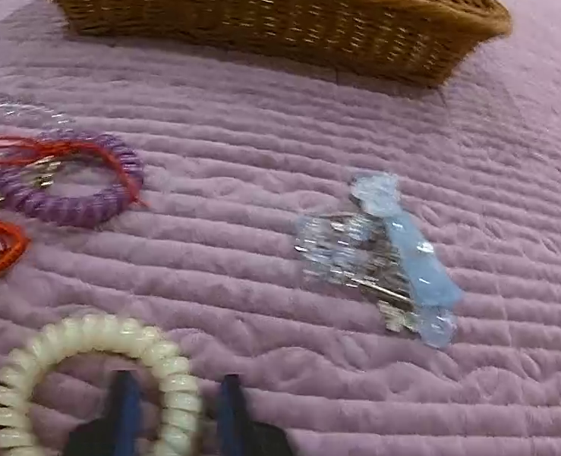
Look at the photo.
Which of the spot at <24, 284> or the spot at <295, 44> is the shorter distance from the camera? spot at <24, 284>
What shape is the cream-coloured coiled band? It is a ring with a ridged, spiral surface.
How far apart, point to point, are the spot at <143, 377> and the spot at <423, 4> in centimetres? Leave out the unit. 19.7
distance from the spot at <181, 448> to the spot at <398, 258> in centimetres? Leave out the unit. 9.0
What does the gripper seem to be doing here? It seems to be picking up or sorting small accessories laid out on a quilted cover.
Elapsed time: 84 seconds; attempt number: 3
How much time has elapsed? 84 seconds
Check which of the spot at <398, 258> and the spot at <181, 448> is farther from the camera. spot at <398, 258>
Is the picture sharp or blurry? Somewhat blurry
